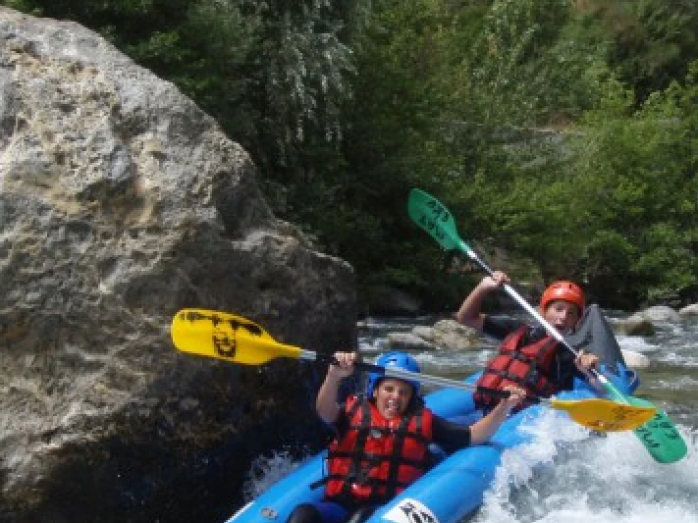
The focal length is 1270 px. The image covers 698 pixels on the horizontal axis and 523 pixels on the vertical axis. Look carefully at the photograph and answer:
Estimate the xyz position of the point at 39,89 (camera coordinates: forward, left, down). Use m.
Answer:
(4.72, 1.12, -0.62)

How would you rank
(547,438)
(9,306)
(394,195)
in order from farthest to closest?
1. (394,195)
2. (547,438)
3. (9,306)

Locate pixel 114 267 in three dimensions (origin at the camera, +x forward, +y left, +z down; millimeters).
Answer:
(4506, 817, 21)

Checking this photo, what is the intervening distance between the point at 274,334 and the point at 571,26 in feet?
57.2

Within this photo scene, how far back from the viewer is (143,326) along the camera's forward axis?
452 cm

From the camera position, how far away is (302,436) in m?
5.29

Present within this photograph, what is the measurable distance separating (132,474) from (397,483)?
1.02 m

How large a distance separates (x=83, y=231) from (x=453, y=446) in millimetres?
1729

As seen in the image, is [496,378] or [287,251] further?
[496,378]

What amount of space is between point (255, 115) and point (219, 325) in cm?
813

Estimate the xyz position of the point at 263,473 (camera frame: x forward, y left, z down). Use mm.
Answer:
(5131, 343, 852)

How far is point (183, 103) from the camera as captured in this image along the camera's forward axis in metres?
4.92

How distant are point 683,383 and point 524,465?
417 cm

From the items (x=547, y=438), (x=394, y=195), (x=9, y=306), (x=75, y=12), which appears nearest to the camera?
(x=9, y=306)

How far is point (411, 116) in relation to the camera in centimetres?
1400

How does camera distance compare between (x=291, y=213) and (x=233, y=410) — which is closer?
(x=233, y=410)

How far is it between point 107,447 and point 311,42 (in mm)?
8412

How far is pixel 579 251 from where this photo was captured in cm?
1511

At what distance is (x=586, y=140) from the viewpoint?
1556cm

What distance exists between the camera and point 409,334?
36.4ft

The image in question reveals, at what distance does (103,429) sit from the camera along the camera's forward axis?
4.39m

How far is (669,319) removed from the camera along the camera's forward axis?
13837 millimetres
